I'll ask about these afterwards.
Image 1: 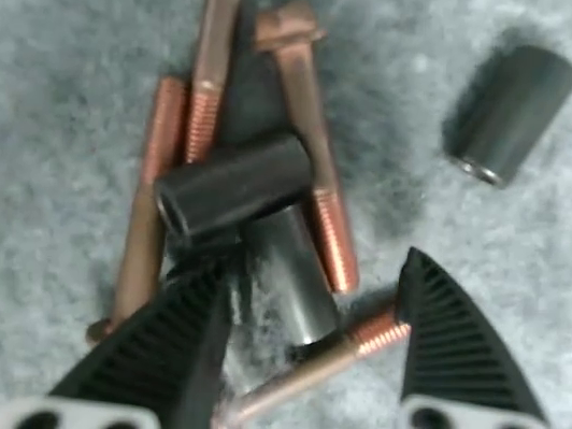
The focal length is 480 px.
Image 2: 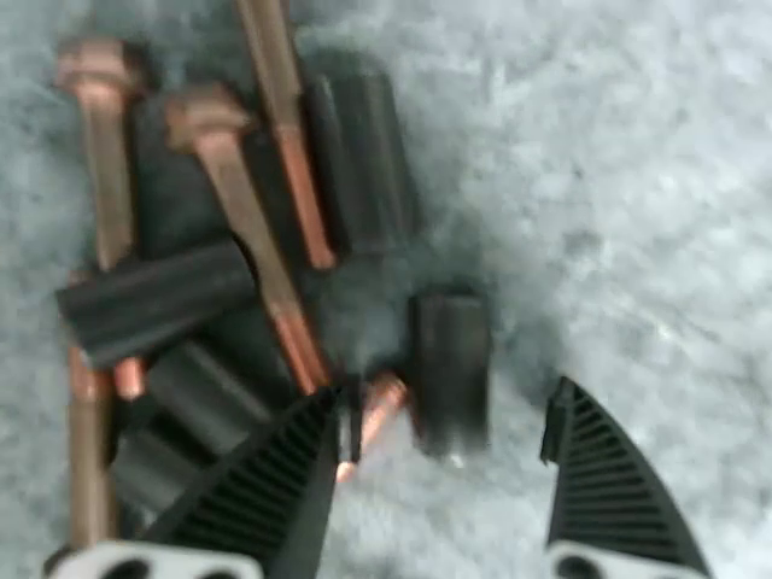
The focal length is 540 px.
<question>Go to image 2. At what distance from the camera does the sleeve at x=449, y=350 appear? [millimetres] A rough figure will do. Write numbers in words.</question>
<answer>One hundred fourteen millimetres.</answer>
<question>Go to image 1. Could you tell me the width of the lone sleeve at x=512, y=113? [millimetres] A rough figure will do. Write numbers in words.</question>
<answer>Twenty-one millimetres.</answer>
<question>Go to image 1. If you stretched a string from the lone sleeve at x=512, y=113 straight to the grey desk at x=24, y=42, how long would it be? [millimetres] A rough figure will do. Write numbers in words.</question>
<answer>One hundred seventeen millimetres.</answer>
